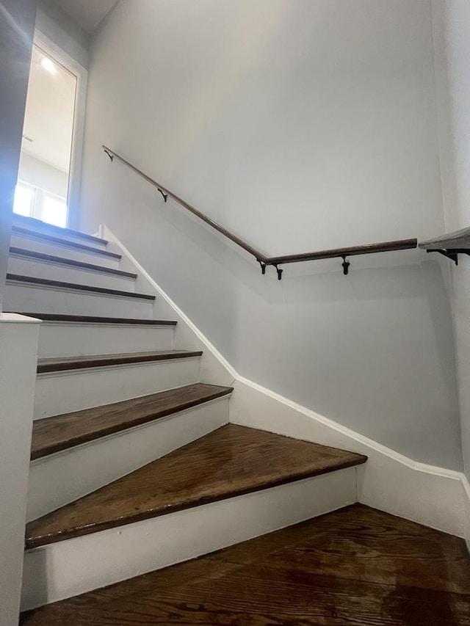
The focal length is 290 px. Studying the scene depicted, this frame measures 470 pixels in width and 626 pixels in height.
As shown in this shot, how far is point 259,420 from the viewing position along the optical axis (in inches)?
56.6

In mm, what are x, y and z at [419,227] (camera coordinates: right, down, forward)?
(711, -331, 1115)

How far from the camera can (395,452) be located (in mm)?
1104

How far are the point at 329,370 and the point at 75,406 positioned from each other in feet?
3.39

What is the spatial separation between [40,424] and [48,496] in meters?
0.24

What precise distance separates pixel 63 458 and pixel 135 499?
0.77ft

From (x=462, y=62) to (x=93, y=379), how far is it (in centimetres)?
158

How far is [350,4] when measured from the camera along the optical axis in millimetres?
1323

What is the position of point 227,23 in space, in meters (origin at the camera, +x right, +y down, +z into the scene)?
(-0.05, -1.78, 1.78)

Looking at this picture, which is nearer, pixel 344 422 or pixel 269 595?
pixel 269 595

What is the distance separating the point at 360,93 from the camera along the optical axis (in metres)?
1.27

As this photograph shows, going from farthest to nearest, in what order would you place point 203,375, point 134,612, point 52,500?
point 203,375, point 52,500, point 134,612

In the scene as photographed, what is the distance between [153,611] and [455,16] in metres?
1.82

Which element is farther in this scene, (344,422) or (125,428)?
(344,422)

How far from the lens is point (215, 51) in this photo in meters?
1.83

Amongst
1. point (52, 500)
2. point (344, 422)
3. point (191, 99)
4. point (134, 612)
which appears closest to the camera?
point (134, 612)

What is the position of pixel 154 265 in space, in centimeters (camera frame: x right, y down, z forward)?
(-57, -34, 206)

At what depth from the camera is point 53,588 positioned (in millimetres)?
686

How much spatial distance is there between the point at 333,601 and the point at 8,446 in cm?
84

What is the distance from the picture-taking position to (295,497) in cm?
101

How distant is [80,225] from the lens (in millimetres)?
2732

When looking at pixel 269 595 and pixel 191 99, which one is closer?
pixel 269 595

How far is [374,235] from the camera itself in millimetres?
1210
